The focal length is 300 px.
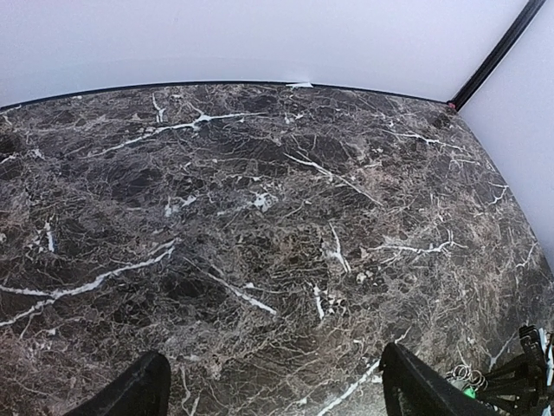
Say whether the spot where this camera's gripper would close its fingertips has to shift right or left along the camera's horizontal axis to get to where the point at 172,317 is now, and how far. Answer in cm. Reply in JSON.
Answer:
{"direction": "left", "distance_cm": 10.1}

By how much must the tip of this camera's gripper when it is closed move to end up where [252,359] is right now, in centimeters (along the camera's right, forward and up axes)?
(-2.0, 18.3, -9.7)

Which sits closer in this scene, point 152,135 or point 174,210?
point 174,210

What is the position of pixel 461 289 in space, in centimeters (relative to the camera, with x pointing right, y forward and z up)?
(30.7, 39.6, -12.7)

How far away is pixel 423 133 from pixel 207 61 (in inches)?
18.90

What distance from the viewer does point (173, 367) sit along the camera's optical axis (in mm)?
250

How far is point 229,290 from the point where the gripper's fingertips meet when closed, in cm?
22.2

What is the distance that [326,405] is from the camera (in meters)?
0.27

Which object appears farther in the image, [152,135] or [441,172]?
[441,172]

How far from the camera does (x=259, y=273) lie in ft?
1.07

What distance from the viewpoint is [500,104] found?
2.165ft

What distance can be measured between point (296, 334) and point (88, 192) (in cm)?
29.4

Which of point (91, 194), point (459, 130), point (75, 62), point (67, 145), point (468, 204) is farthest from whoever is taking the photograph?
point (459, 130)

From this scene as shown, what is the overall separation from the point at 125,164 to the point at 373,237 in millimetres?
349

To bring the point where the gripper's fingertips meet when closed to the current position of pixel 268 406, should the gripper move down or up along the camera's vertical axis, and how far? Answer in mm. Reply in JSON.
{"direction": "down", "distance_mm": 142}

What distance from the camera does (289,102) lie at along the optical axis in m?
0.50

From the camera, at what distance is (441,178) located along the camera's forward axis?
52.5cm

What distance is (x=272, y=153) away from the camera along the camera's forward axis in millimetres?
425

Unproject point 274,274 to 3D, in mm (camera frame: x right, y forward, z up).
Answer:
(5, 331, -73)

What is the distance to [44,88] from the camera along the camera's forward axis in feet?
1.23

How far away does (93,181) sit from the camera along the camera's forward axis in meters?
0.33

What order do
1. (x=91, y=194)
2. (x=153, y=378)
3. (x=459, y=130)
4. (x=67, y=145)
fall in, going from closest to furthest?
(x=153, y=378)
(x=91, y=194)
(x=67, y=145)
(x=459, y=130)

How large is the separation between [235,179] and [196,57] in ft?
0.80

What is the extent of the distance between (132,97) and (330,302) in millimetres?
414

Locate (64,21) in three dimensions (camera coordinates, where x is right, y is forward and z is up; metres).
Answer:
(-0.300, 0.300, 0.274)

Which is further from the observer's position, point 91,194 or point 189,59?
point 189,59

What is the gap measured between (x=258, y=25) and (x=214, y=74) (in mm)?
120
